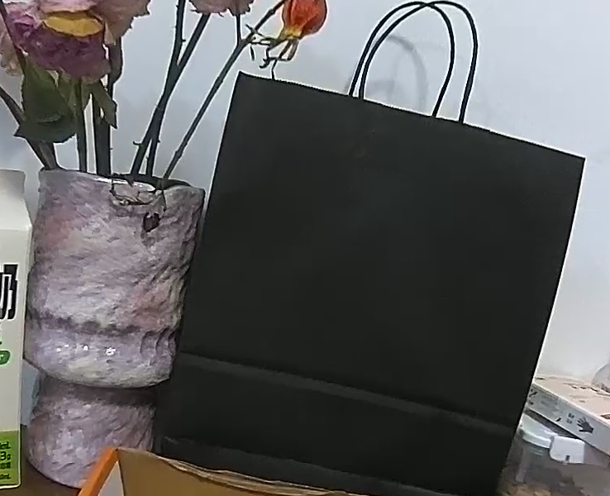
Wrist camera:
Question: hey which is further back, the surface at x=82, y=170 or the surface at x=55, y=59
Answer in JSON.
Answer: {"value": "surface at x=82, y=170"}

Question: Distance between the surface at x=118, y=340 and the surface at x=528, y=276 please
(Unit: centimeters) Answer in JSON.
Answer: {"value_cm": 28.7}

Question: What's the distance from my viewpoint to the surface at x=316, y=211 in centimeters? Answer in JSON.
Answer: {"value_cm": 41.6}

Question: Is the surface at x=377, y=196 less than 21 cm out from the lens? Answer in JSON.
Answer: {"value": false}

